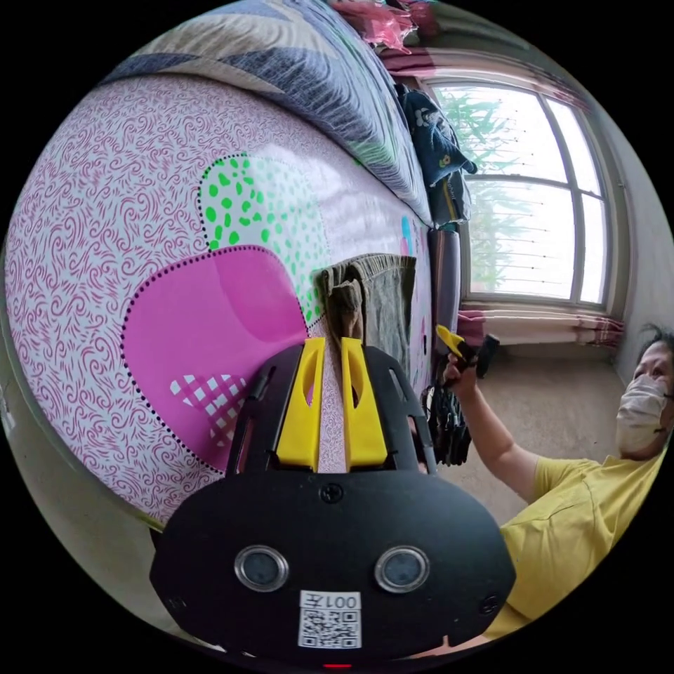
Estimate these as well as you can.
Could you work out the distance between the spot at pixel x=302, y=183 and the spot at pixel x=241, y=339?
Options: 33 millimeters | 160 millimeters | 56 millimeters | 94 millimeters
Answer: 160 millimeters
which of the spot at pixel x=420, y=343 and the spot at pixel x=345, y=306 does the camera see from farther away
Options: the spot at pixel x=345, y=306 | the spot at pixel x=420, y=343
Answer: the spot at pixel x=420, y=343
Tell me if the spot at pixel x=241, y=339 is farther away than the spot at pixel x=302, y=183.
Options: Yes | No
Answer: No
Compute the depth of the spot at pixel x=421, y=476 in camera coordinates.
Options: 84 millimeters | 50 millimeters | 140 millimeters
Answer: 50 millimeters
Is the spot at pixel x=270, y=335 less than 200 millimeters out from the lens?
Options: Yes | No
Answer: Yes
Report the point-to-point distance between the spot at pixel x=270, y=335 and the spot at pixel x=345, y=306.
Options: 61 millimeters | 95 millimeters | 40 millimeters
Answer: 95 millimeters
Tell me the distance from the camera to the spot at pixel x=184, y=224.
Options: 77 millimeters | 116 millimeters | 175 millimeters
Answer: 77 millimeters
